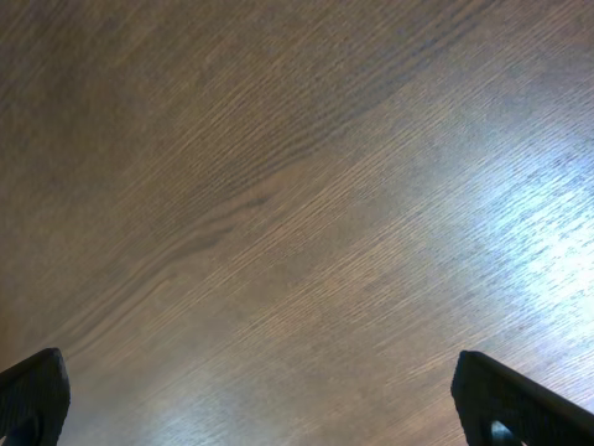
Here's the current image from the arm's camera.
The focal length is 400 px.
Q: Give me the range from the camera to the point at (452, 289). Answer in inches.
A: 12 inches
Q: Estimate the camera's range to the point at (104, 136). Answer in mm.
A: 273 millimeters
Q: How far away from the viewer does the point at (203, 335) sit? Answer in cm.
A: 32 centimeters
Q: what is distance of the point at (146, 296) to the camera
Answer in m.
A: 0.31 meters
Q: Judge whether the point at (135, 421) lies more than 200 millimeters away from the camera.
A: Yes
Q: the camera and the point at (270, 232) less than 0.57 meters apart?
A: Yes
